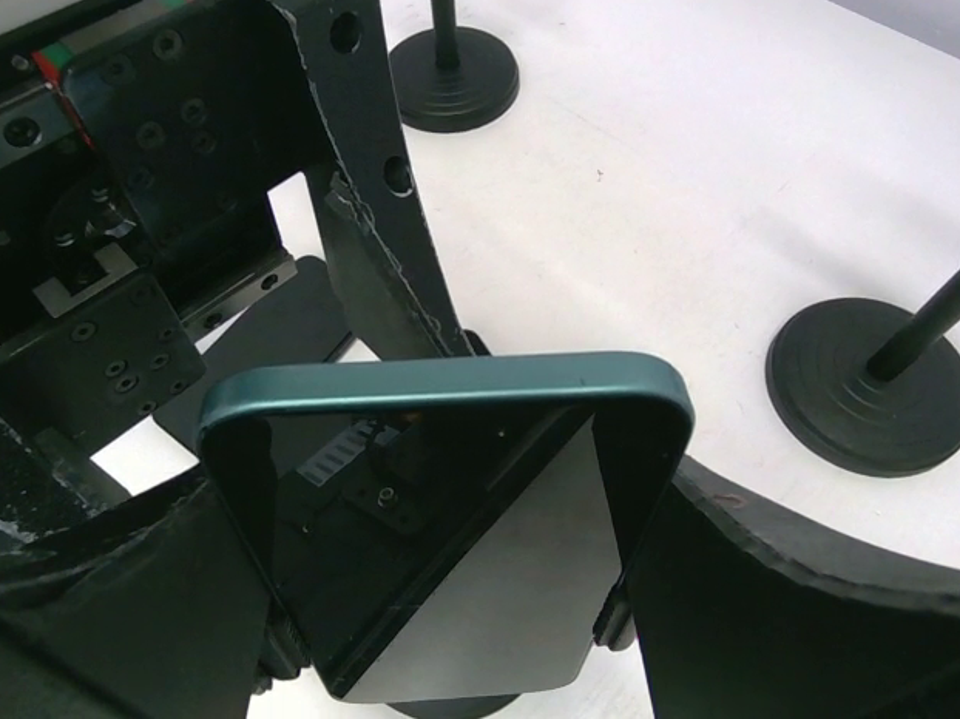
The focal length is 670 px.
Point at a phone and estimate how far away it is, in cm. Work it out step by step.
Position in the image: (440, 486)
Edge pixels: (246, 540), (646, 520)
Size in the image = √((646 − 246)² + (540 − 520)²) = 400 px
True size ≈ 6.8 cm
Depth = focal length × true size ÷ size in the image = 670 × 6.8 ÷ 400 = 11.4 cm
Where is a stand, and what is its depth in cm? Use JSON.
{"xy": [454, 64], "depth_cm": 52.7}
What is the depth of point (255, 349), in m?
0.422
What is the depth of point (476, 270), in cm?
45.0
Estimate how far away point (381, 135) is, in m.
0.146
